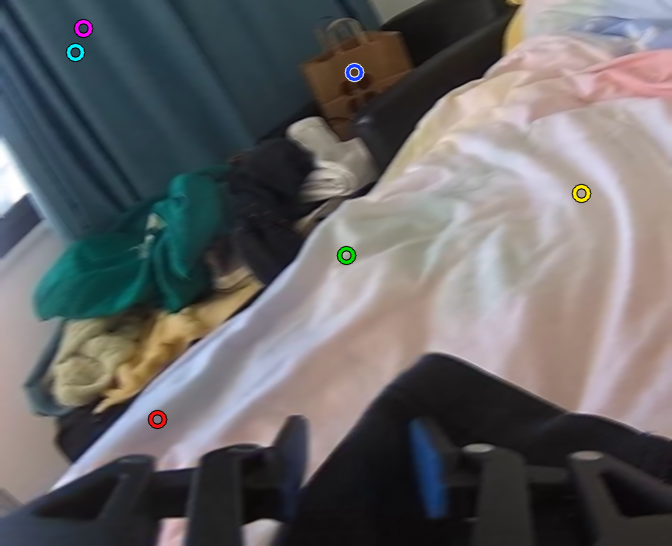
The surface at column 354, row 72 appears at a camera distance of 1316mm.
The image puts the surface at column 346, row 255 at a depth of 356mm.
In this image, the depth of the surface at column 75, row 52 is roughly 1163mm.
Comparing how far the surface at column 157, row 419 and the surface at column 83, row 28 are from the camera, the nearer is the surface at column 157, row 419.
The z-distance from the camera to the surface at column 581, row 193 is 296mm.
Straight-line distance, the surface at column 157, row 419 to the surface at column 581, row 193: 325mm.
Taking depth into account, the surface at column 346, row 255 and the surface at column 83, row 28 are 1287mm apart.
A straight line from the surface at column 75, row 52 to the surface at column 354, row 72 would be 794mm long.
